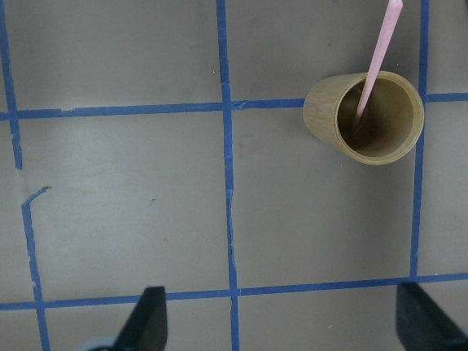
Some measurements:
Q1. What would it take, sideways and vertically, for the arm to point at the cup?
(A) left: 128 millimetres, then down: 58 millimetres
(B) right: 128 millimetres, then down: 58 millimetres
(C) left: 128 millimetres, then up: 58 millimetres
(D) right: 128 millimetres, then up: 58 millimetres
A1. (D) right: 128 millimetres, then up: 58 millimetres

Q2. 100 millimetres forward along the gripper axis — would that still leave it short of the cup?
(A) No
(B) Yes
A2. (B) Yes

